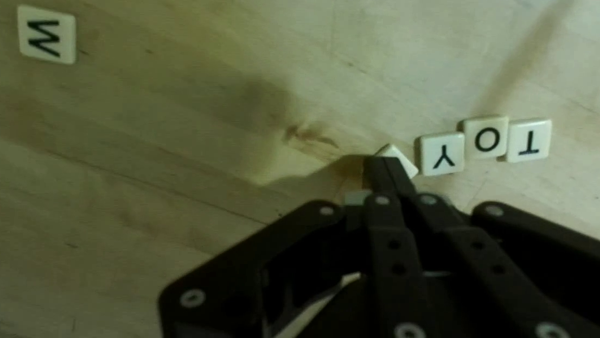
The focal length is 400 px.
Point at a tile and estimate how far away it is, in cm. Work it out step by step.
Location: (45, 26)
Opposite edges: (41, 59), (51, 11)
Apparent span = √((51 − 41)² + (59 − 11)²) = 49 px
True span ≈ 1.9 cm
Depth = focal length × true span ÷ apparent span = 400 × 1.9 ÷ 49 = 15.5 cm
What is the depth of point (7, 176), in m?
0.176
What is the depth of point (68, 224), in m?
0.187
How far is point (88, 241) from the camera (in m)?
0.192
